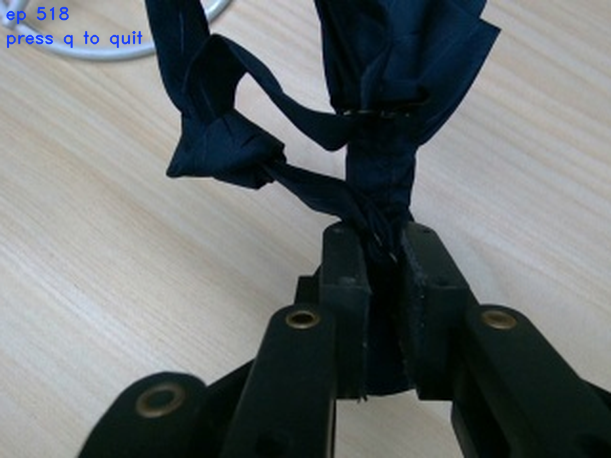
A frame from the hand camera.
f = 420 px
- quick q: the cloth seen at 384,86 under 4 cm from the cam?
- No
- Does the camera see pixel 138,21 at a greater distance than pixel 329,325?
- Yes
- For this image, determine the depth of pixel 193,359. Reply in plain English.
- It's roughly 17.4 cm from the lens.
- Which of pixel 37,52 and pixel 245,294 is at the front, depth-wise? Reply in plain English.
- It looks like pixel 245,294 is nearer.
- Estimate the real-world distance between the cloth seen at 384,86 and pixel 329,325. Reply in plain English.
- I'd say 5.1 cm.
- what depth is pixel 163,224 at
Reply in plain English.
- The depth is 18.7 cm.
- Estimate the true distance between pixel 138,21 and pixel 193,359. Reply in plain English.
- I get 16.5 cm.
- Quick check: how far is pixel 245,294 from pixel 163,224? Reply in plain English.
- I get 4.8 cm.
